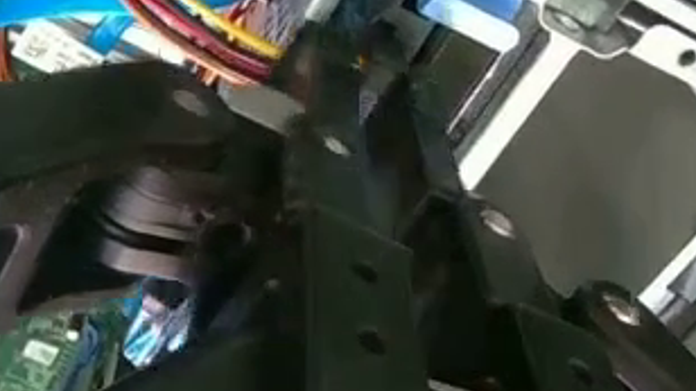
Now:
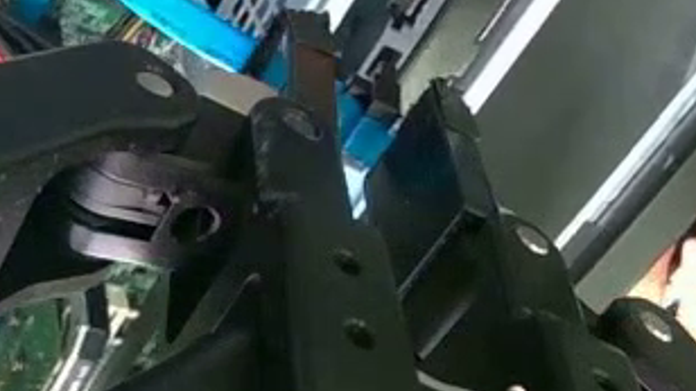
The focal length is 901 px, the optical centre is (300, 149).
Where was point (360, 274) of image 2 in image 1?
on the gripper
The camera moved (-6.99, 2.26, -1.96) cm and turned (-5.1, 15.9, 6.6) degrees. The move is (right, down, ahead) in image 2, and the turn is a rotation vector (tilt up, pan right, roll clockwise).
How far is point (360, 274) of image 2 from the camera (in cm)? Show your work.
Same point in image 1: it moves with the camera, so can't triangulate
Estimated depth ≈ 8.8 cm
